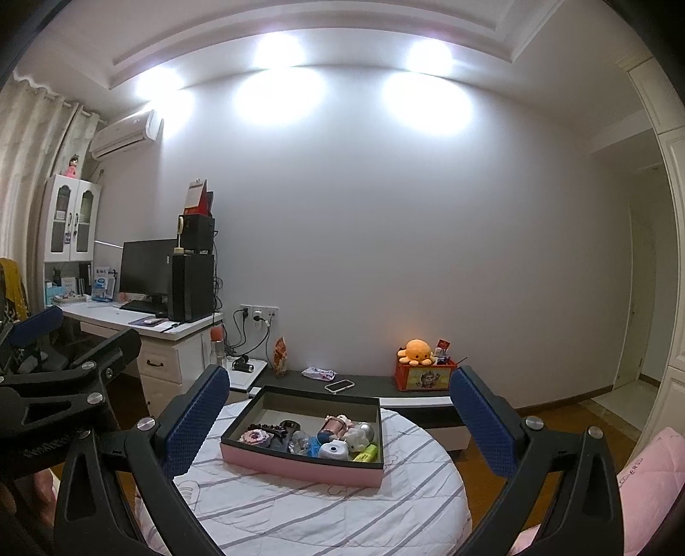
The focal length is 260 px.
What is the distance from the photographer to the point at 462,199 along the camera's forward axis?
1457 millimetres

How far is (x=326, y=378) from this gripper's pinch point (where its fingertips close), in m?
1.41

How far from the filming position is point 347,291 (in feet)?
5.01

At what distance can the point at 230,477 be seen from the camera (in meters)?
0.33

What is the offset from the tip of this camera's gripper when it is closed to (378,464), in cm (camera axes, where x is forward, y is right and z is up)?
(21.5, 6.2, -23.0)

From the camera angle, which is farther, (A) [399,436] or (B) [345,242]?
(B) [345,242]

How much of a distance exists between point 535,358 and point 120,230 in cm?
337.3

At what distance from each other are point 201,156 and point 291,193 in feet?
2.46

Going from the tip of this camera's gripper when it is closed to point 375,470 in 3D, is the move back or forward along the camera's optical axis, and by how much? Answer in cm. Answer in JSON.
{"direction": "forward", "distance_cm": 21.5}

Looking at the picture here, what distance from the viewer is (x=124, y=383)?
1.61 metres

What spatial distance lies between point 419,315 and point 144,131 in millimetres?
2397

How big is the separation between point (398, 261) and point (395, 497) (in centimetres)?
131.4

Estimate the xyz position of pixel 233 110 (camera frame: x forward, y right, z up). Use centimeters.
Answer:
(142.2, -73.6, 128.6)

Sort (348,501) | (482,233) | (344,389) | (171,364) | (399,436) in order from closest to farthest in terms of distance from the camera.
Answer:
(348,501) → (399,436) → (171,364) → (344,389) → (482,233)

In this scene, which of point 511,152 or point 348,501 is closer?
point 348,501

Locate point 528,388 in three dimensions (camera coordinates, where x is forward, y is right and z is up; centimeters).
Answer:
(156.7, 148.4, -75.0)

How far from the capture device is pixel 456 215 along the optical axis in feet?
4.82

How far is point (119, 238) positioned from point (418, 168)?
2253mm

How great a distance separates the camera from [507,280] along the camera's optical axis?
1.50 m

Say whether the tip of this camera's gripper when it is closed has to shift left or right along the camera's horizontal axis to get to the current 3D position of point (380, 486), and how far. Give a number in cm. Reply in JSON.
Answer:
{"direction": "right", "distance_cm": 6.9}

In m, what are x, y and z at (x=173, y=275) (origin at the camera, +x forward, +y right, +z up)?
(1.194, -0.865, 0.093)

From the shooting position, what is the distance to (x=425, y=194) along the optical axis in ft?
4.79

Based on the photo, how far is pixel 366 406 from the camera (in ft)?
1.87

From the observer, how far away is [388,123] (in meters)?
1.42

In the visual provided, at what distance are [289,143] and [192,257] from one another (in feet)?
2.97

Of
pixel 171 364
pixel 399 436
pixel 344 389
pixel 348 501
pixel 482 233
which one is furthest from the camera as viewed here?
pixel 482 233

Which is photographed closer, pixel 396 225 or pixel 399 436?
pixel 399 436
